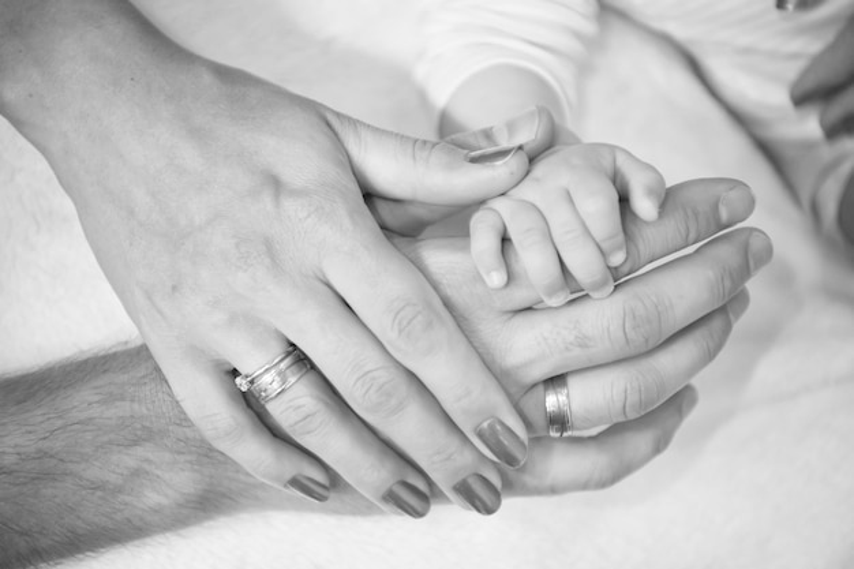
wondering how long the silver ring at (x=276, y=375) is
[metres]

0.02 m

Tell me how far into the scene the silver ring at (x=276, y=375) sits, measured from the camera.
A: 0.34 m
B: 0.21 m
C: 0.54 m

A: 0.34 m

